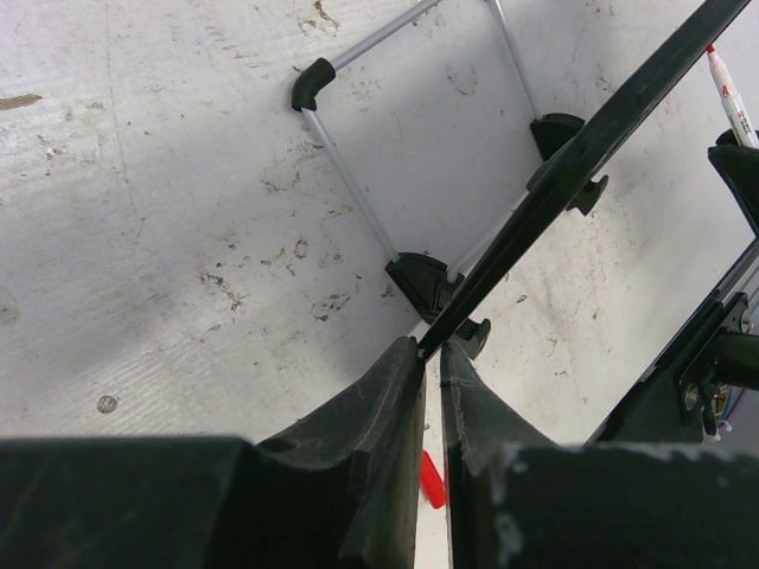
- Along the approach vector, what's the offset from the TCP to the white marker at column 733, row 107?
A) 9.5 cm B) 19.0 cm
- B
- The white marker at column 733, row 107, left or right of the fingertips, and how much?
A) right 17.0 cm B) left 17.0 cm
- A
